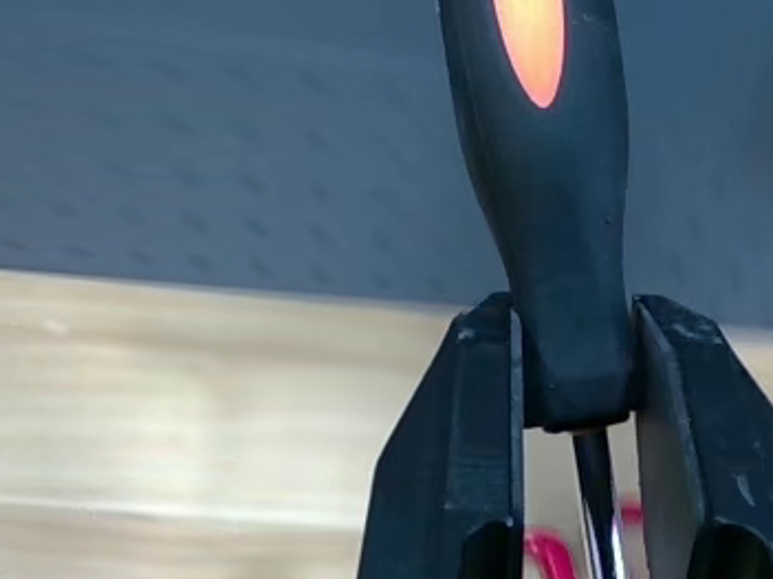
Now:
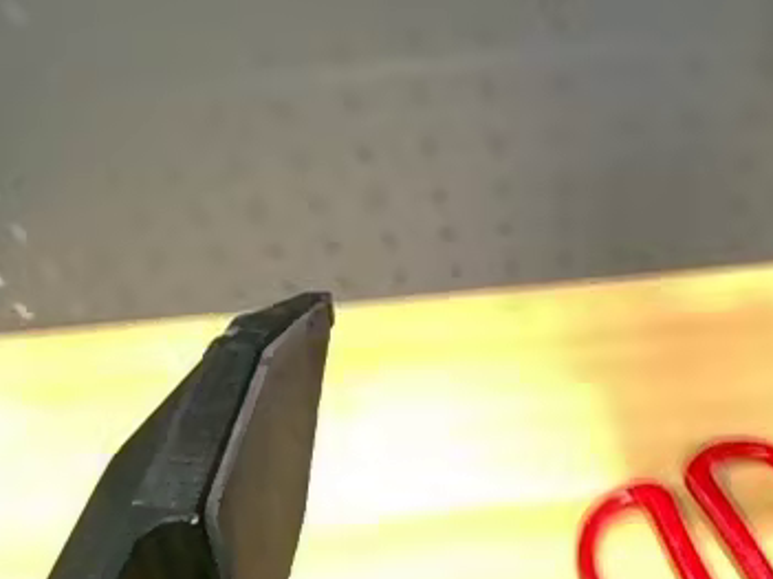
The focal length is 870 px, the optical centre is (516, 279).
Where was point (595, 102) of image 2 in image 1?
hidden
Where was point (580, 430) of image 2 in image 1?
hidden
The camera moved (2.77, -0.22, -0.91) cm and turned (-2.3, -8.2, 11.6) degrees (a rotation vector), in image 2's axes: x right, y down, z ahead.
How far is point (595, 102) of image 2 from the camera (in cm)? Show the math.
Match in image 1: hidden, so can't triangulate
Depth ≈ 30.8 cm
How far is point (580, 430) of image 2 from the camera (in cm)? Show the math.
Match in image 1: hidden, so can't triangulate
Depth ≈ 34.0 cm
